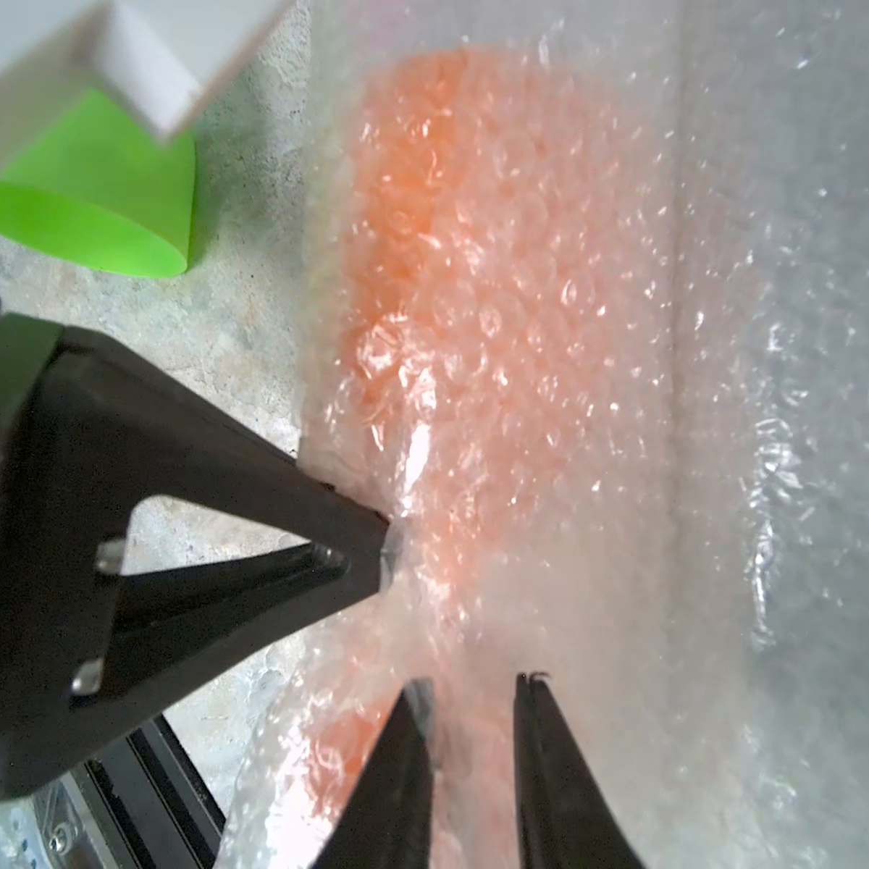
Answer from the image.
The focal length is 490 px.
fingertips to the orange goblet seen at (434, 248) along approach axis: 5.3 cm
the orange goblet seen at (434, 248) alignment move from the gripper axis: left 0.7 cm, up 7.3 cm
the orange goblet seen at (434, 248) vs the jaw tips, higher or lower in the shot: higher
